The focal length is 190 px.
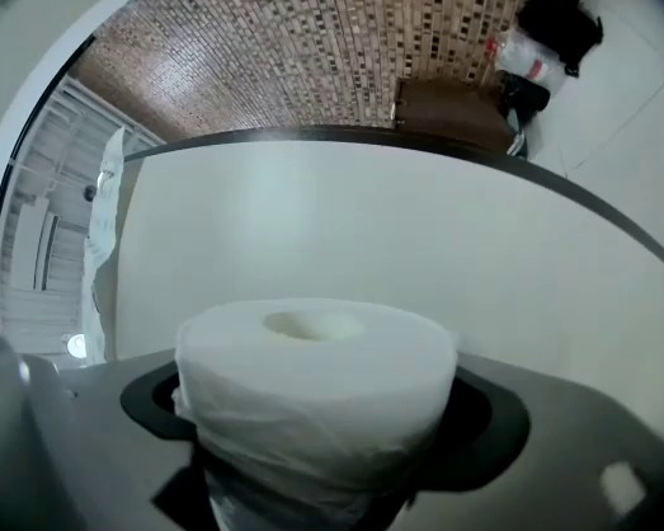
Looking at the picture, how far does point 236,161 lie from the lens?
0.586ft

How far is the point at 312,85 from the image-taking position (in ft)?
4.900

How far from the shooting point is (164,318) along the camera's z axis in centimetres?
20.0

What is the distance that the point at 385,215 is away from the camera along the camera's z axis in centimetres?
14.1

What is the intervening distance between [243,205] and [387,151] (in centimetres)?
14.4

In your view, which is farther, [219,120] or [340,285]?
[219,120]

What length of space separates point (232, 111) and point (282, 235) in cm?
303.1

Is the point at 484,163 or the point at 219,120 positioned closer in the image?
the point at 484,163

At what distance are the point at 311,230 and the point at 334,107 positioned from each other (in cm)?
240.7

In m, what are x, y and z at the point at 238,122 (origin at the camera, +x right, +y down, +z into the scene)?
(-1.371, -2.128, 2.202)

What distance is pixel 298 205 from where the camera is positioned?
0.521ft

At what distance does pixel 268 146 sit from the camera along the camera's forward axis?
0.555 ft

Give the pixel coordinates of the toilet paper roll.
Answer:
(316, 366)

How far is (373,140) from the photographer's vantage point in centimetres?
14.4

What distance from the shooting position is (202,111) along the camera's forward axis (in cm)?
190.8

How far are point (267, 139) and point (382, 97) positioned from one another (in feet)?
6.974

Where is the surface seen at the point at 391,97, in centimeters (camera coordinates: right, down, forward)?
(62.9, -164.3, 146.7)

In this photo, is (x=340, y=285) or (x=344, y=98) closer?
(x=340, y=285)
